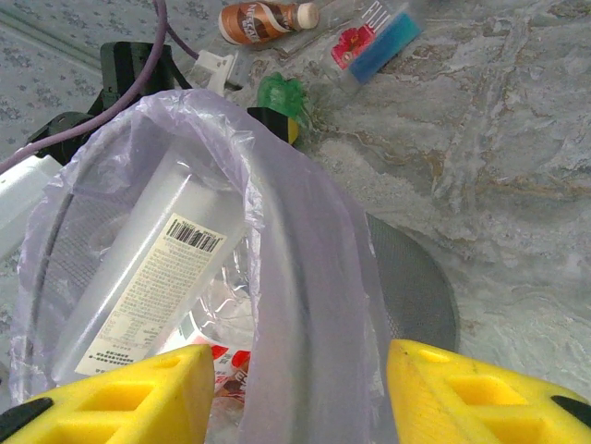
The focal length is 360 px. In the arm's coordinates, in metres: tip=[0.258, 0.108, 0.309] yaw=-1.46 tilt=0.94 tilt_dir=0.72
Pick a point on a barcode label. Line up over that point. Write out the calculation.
Barcode label: pixel (152, 264)
Where the gripper would land: (506, 332)
Gap right in the picture ≈ -0.124 m
Gap up in the picture ≈ 0.043 m
Picture right, in the arm's axes = (cos(yaw), sin(yaw)) = (cos(-1.46), sin(-1.46)) = (0.111, -0.994)
Picture up, in the arm's axes = (-sin(yaw), cos(yaw)) = (0.994, 0.111)
Move = gap right × picture right + gap up × picture up = -0.124 × (0.111, -0.994) + 0.043 × (0.994, 0.111) = (0.029, 0.128) m
New position = tip + move = (0.258, 0.108) + (0.029, 0.128) = (0.287, 0.236) m
Distance to move = √(0.029² + 0.128²) = 0.131 m
Lined up to begin with (within 0.02 m)? 0.131 ≥ 0.02, so no
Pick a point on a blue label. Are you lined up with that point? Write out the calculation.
Blue label: pixel (379, 42)
Where the gripper would land: (506, 332)
Gap right in the picture ≈ -0.071 m
Gap up in the picture ≈ 0.318 m
Picture right, in the arm's axes = (cos(yaw), sin(yaw)) = (cos(-1.46), sin(-1.46)) = (0.111, -0.994)
Picture up, in the arm's axes = (-sin(yaw), cos(yaw)) = (0.994, 0.111)
Move = gap right × picture right + gap up × picture up = -0.071 × (0.111, -0.994) + 0.318 × (0.994, 0.111) = (0.308, 0.106) m
New position = tip + move = (0.258, 0.108) + (0.308, 0.106) = (0.566, 0.214) m
Distance to move = √(0.308² + 0.106²) = 0.326 m
Lined up (within 0.02 m)? 0.326 ≥ 0.02, so no
